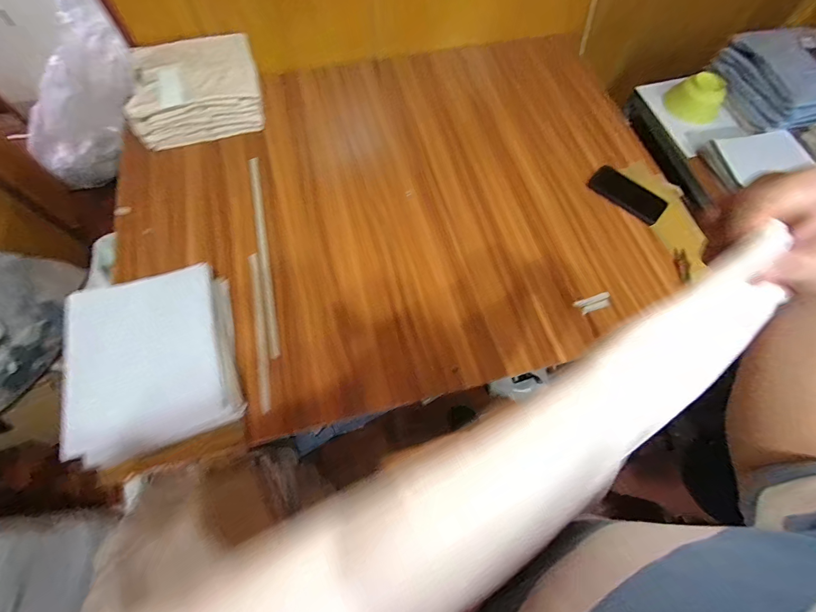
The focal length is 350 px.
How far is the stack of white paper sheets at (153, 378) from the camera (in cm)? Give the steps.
Endpoints: (149, 276), (149, 454)
Real span ≈ 29.1 cm
Span in pixels = 454 − 276 = 178 px
Depth = focal length × real span / span in pixels = 350 × 29.1 / 178 = 57.2 cm
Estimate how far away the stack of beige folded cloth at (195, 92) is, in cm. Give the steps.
Endpoints: (125, 109), (260, 87)
Real span ≈ 31.8 cm
Span in pixels = √((260 − 125)² + (109 − 87)²) = 137 px
Depth = focal length × real span / span in pixels = 350 × 31.8 / 137 = 81.2 cm
